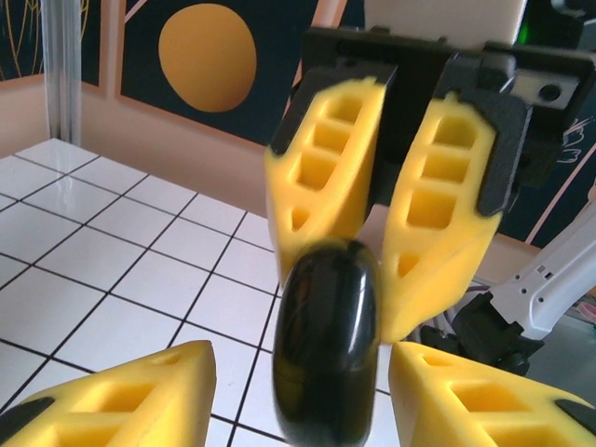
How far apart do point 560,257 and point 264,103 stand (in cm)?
50.9

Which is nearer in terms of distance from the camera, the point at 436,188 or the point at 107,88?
the point at 436,188

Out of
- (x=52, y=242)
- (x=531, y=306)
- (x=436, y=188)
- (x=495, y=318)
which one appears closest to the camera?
(x=436, y=188)

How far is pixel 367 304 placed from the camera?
0.074 m

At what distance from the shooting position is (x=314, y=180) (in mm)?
106

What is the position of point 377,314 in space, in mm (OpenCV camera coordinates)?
(17, 19, 78)

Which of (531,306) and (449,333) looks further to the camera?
(449,333)

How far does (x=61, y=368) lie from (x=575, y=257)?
21.07 inches

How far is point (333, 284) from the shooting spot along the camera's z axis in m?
0.073

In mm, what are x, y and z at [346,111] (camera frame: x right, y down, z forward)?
(15, -35, 113)

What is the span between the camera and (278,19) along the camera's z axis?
59.7 cm

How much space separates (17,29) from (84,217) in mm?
317

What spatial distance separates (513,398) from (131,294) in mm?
472

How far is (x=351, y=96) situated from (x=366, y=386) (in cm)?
8.0

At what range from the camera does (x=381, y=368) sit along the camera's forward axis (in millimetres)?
496

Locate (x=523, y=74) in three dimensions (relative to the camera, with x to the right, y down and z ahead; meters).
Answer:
(0.074, -0.049, 0.119)

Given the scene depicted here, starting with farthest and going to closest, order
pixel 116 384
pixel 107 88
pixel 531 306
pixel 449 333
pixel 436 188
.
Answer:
pixel 107 88
pixel 449 333
pixel 531 306
pixel 436 188
pixel 116 384

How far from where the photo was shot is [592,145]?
61.9cm

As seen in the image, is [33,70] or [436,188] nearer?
[436,188]

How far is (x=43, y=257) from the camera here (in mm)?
467

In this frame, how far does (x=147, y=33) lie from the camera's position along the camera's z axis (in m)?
0.634

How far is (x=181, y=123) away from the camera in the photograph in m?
0.707

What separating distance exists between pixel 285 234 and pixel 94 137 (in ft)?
2.592
